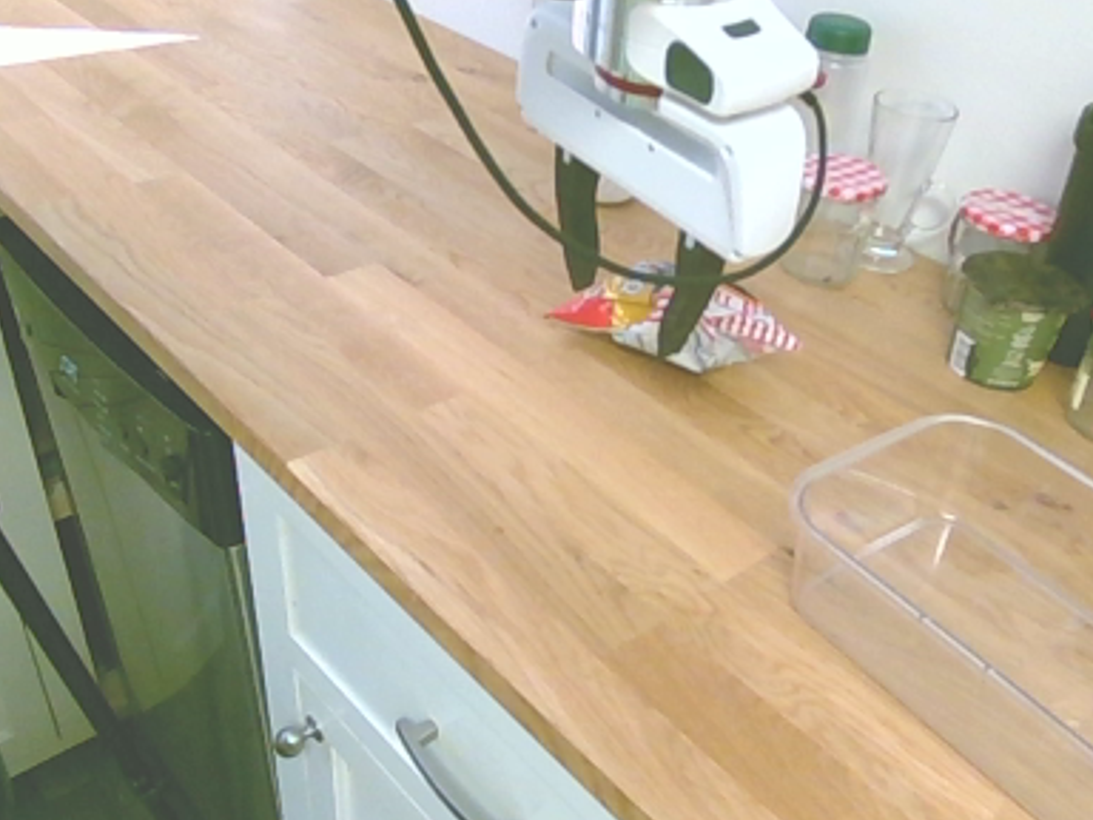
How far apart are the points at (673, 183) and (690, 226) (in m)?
0.024
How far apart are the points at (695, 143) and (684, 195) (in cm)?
2.8
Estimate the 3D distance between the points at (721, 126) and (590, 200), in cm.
15.8
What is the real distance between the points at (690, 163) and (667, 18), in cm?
7.4
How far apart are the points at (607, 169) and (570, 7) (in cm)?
9.1
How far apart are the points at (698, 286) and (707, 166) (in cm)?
8.2
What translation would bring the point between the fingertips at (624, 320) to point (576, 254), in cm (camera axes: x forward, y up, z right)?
-0.4, 4.1, -3.0
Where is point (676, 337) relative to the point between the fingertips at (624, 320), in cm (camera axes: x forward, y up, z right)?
-4.3, -1.6, 3.0
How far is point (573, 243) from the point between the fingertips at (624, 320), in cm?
5.7
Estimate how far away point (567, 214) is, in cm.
68.4
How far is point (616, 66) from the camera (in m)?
0.550
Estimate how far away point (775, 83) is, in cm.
52.3
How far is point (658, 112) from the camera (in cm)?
57.6
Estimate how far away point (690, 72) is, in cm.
52.3
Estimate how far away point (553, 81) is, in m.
0.632
